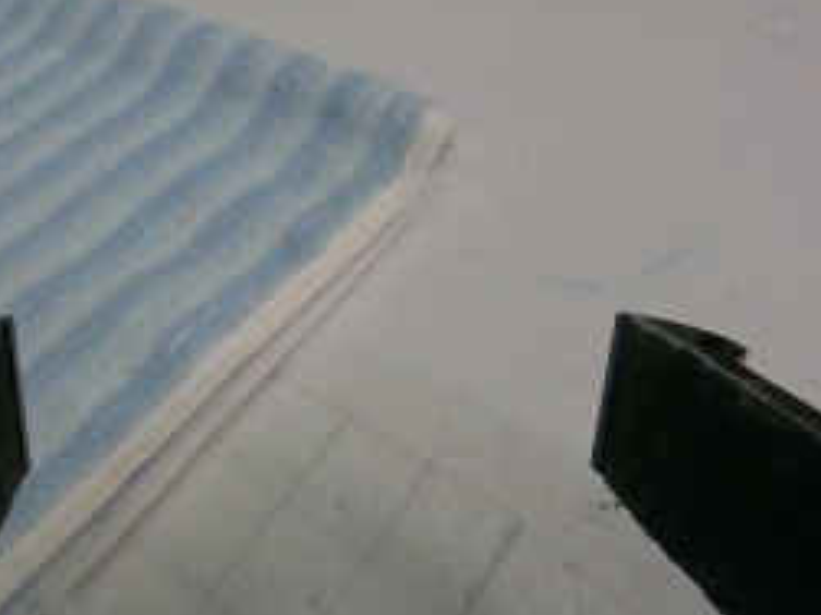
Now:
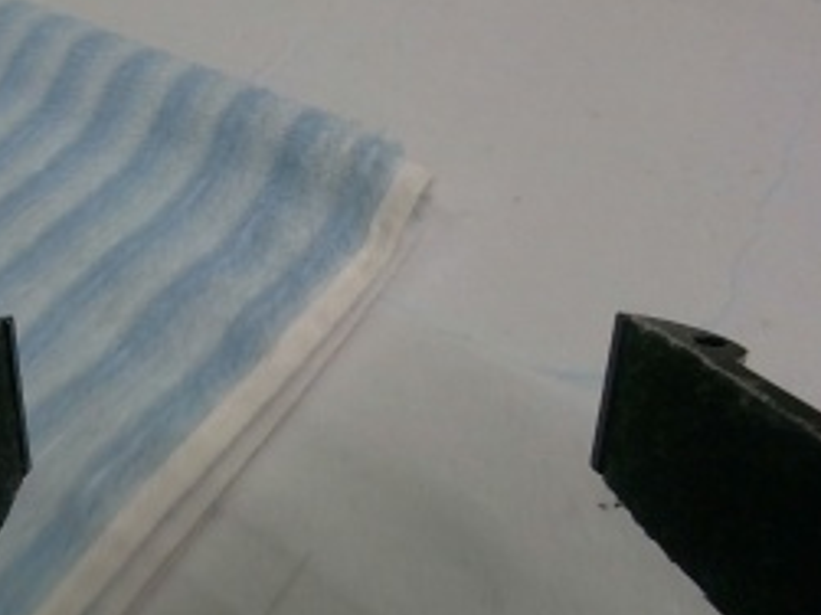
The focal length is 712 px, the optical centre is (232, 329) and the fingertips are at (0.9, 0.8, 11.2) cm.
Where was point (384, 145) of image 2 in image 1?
[416, 98]
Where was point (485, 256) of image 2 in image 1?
[499, 190]
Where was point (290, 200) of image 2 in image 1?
[335, 142]
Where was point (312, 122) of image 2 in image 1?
[355, 80]
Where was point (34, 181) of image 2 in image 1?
[112, 123]
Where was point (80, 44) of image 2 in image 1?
[149, 17]
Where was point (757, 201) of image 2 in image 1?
[721, 162]
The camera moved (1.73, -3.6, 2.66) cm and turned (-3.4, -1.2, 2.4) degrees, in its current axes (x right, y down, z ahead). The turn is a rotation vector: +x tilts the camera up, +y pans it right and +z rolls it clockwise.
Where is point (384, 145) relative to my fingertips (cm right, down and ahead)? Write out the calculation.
In image 1: (416, 98)
Lens distortion: small
Without the rotation = (416, 98) rotated by (3.4, 1.2, -2.4) degrees = (425, 41)
Parallax in y = 41 − 145 = -104 px
Pixels from centre = 41 − 329 = -288 px
Depth = (focal length × move down − pixels from centre × move ahead) ÷ parallax = (712 × (-3.6) − (-288) × 2.66) ÷ (-104) = (-2563.2 − (-766.08)) ÷ (-104) = -1797.12 ÷ (-104) = 17.3 cm
Right of the camera = (x − centre x) × depth ÷ focal length = (384 − 232) × 17.3 ÷ 712 = 3.7 cm
Down from the camera = (y − centre y) × depth ÷ focal length = (145 − 329) × 17.3 ÷ 712 = -4.5 cm
From the fingertips = (right, down, depth) − fingertips = (3.7, -4.5, 17.3) − (0.9, 0.8, 11.2) = (2.8, -5.3, 6.1) cm
Is that point where the fingertips would close? no
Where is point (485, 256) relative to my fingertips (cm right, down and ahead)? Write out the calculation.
In image 1: (499, 190)
Lens distortion: small
Without the rotation = (499, 190) rotated by (3.4, 1.2, -2.4) degrees = (513, 133)
Parallax in y = 133 − 256 = -123 px
Pixels from centre = 133 − 329 = -196 px
Depth = (focal length × move down − pixels from centre × move ahead) ÷ parallax = (712 × (-3.6) − (-196) × 2.66) ÷ (-123) = (-2563.2 − (-521.36)) ÷ (-123) = -2041.84 ÷ (-123) = 16.6 cm
Right of the camera = (x − centre x) × depth ÷ focal length = (485 − 232) × 16.6 ÷ 712 = 5.9 cm
Down from the camera = (y − centre y) × depth ÷ focal length = (256 − 329) × 16.6 ÷ 712 = -1.7 cm
From the fingertips = (right, down, depth) − fingertips = (5.9, -1.7, 16.6) − (0.9, 0.8, 11.2) = (5.0, -2.5, 5.4) cm
Is that point where the fingertips would close? no
